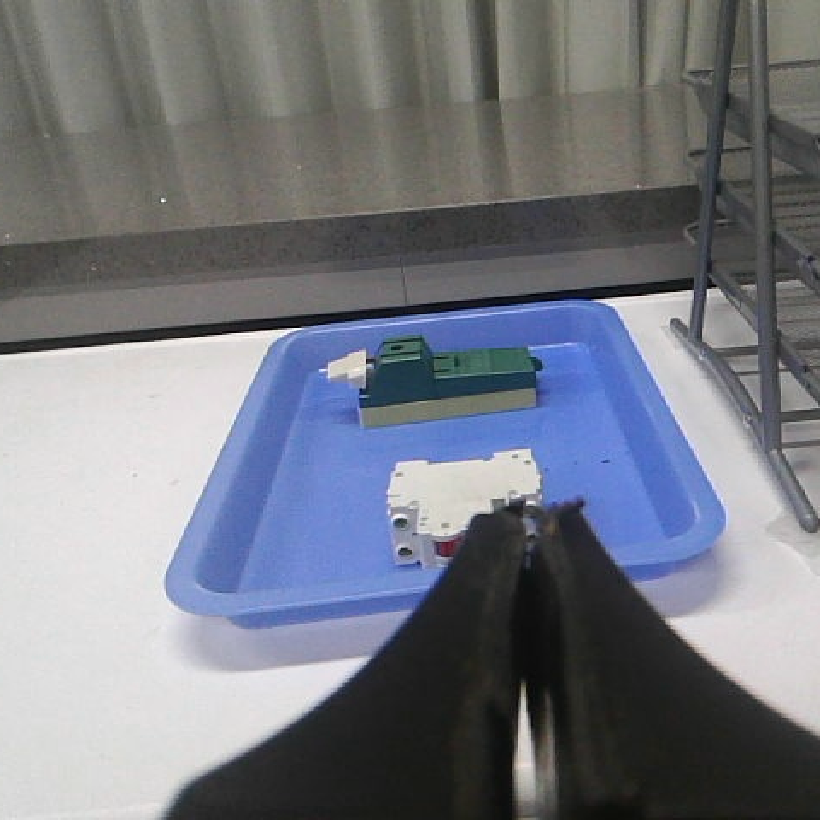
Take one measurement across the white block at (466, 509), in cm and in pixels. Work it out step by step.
Actual size ≈ 7.2 cm
Edge pixels: (390, 517), (536, 502)
Apparent size = sqrt((536 - 390)^2 + (517 - 502)^2) = 147 px
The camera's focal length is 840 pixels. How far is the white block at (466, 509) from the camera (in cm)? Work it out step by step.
Depth = focal length * actual size / apparent size = 840 * 7.2 / 147 = 41.1 cm
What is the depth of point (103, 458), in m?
0.556
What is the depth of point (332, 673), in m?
0.370
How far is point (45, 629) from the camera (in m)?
0.411
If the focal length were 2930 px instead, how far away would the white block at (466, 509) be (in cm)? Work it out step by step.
Depth = focal length * actual size / apparent size = 2930 * 7.2 / 147 = 143.5 cm
